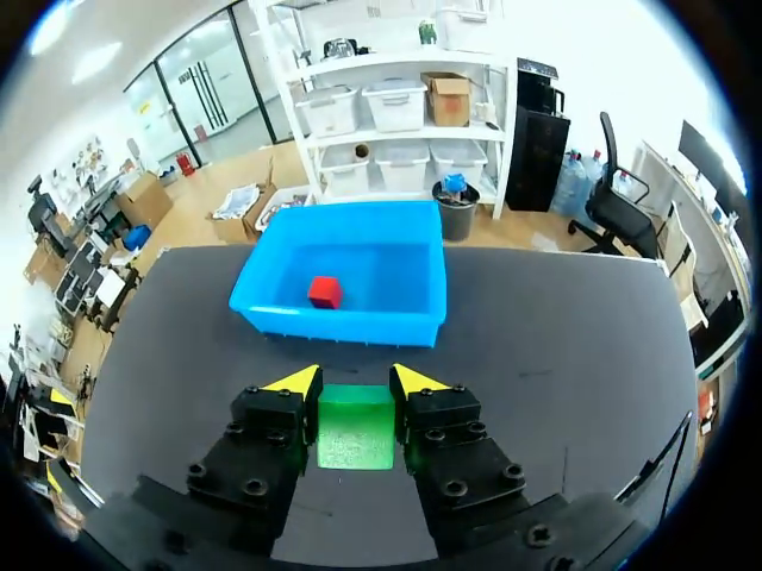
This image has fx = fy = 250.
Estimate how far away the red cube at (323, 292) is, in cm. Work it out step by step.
True size ≈ 3.6 cm
Edge pixels: (310, 291), (341, 294)
Apparent size = √((341 - 310)² + (294 - 291)²) = 31 px
Distance from the camera = focal length × true size / apparent size = 250 × 3.6 / 31 = 29.0 cm
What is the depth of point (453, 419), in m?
0.069
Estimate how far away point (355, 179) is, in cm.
137.9
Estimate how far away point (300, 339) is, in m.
0.285
